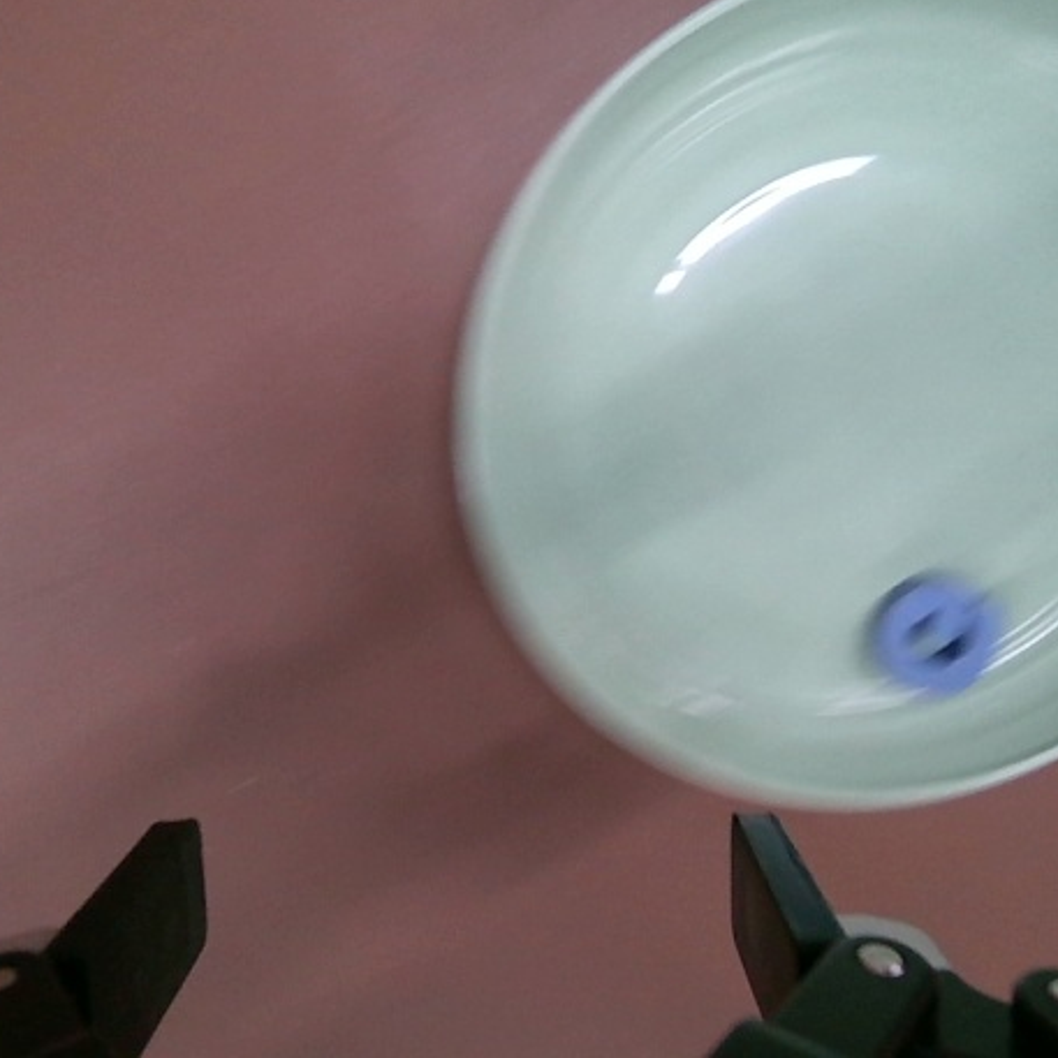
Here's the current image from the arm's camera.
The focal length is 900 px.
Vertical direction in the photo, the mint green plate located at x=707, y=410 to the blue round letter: down.
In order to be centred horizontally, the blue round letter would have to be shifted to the left.
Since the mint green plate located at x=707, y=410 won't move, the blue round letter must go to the left in the image to meet it.
